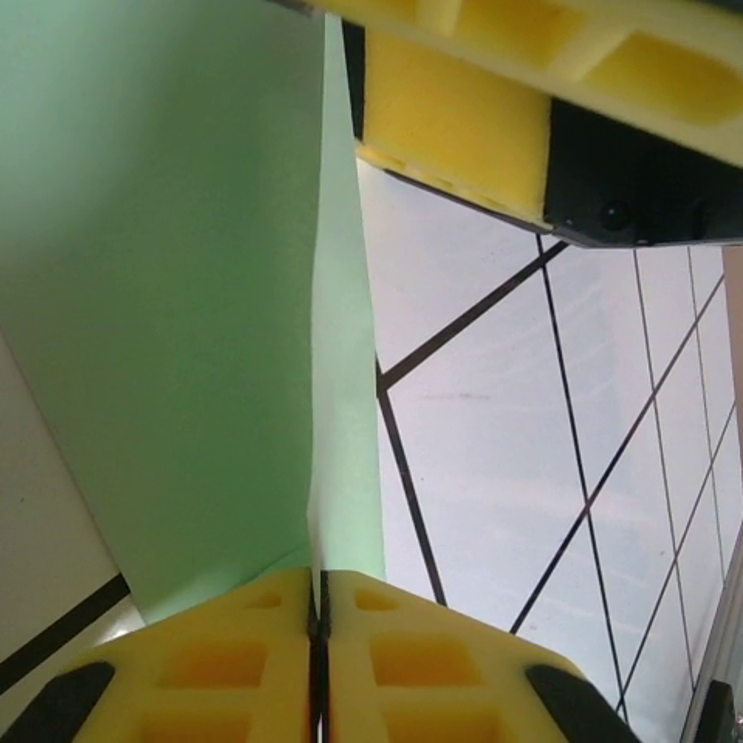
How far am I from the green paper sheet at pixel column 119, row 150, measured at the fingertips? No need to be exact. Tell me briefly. About 3 in.
